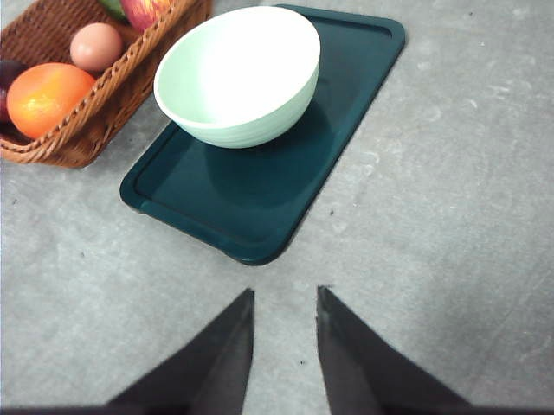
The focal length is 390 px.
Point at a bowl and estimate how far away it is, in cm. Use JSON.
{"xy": [235, 81], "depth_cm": 35.5}
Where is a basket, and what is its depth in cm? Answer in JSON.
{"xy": [47, 26], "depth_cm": 43.3}
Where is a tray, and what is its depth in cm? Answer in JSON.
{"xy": [241, 201], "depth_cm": 30.9}
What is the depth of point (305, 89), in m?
0.282
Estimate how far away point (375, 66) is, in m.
0.349
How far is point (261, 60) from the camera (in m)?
0.350
